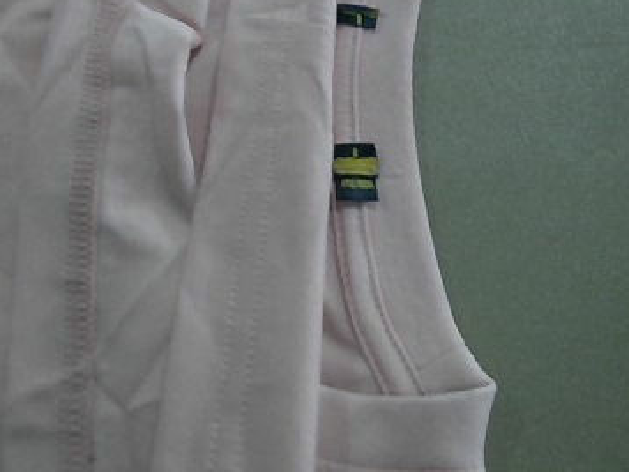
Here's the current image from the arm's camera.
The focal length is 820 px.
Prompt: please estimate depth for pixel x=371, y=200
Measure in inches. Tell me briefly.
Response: Pixel x=371, y=200 has a depth from the camera of 8.3 inches.

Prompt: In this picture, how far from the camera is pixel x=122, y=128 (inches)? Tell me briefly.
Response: Looking through the camera, pixel x=122, y=128 is about 8.5 inches away.

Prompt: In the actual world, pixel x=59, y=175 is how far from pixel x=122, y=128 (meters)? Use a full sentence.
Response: A straight line from pixel x=59, y=175 to pixel x=122, y=128 would be 0.020 meters long.

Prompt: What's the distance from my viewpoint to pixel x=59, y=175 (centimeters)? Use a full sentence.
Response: From the viewpoint of this photo, pixel x=59, y=175 is 21.2 centimeters away.

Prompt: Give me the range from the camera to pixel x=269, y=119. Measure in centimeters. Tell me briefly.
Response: In camera coordinates, pixel x=269, y=119 has a depth of 21.7 centimeters.

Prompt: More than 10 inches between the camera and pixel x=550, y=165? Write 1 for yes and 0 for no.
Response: 0

